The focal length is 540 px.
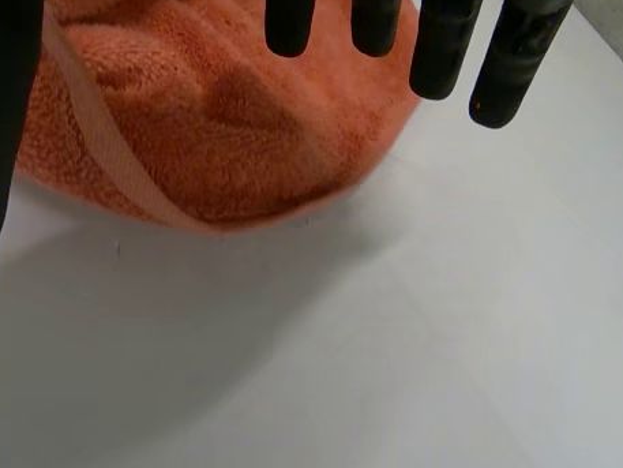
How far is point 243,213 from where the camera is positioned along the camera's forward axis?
7.35 inches

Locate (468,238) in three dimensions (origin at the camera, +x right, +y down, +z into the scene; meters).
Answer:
(0.076, 0.002, 0.268)

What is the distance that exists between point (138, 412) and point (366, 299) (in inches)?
3.83

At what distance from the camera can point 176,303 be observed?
6.41 inches

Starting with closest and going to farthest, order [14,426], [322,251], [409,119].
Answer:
[14,426] < [322,251] < [409,119]

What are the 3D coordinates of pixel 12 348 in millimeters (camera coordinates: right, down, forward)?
(-77, 29, 131)

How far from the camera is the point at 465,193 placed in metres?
0.287

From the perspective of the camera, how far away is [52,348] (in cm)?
13.7

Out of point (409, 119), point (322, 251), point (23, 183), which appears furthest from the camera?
point (409, 119)

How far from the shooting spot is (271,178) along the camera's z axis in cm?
19.4

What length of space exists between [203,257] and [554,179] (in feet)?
0.869

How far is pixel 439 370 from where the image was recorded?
212 mm

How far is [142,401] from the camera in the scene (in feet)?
0.472

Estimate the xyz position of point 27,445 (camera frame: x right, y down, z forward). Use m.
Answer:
(-0.069, 0.052, 0.124)

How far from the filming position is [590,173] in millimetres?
395

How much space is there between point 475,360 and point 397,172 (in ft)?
0.305

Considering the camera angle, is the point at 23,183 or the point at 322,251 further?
the point at 322,251

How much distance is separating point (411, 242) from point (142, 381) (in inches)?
5.35

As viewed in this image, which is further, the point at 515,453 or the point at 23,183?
the point at 515,453

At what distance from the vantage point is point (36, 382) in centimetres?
13.1

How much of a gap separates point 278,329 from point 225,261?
0.029m

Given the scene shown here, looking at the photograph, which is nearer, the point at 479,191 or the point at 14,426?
the point at 14,426
